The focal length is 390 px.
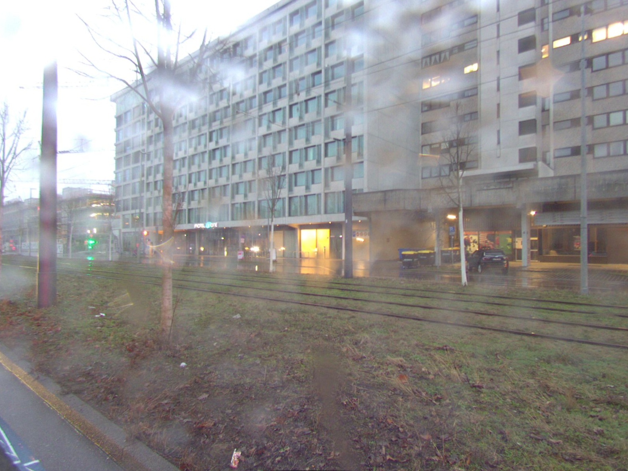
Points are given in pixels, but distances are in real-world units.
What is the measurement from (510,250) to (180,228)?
49.0m

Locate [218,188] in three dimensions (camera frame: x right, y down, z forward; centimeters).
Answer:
(-1423, -684, 5813)

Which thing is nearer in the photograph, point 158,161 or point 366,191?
point 366,191

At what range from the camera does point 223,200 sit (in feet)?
188

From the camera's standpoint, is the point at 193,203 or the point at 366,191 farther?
the point at 193,203

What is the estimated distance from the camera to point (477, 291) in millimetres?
11918

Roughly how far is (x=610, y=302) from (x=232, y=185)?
166 ft

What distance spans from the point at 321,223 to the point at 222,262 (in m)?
12.9

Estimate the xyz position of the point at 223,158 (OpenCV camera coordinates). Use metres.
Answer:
(-13.39, -11.01, 57.52)

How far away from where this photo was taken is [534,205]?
3329 centimetres

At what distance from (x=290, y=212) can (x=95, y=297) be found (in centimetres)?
3833

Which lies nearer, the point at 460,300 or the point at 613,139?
the point at 460,300

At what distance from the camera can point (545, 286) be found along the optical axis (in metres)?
12.8

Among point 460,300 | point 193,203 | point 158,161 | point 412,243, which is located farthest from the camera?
point 158,161

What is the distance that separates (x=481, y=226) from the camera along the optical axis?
1530 inches

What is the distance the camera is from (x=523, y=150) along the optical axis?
39.8 meters

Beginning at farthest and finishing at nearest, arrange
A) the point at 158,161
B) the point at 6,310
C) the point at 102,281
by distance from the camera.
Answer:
the point at 158,161, the point at 102,281, the point at 6,310

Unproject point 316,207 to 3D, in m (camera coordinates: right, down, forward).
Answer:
(0.29, -3.23, 45.42)

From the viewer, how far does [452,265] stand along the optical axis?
34.3 metres

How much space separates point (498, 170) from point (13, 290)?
37537 millimetres

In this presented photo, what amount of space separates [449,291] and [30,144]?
13.8 metres

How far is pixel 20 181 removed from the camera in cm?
1252

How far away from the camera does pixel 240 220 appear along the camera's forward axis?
179 feet
